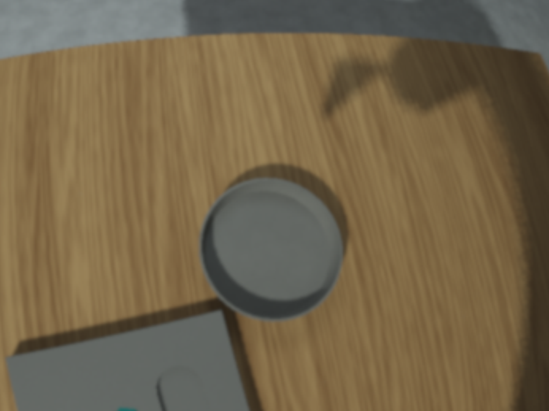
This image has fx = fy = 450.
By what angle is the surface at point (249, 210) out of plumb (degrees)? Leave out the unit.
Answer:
90
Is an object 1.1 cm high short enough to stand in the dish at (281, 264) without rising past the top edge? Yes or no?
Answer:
yes
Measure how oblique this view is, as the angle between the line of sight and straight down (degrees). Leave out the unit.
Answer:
23
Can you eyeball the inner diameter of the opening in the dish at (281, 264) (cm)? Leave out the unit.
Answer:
11.7
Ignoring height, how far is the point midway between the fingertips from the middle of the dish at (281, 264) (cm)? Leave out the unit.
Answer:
12.2
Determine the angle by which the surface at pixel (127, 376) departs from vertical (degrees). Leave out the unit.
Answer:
90
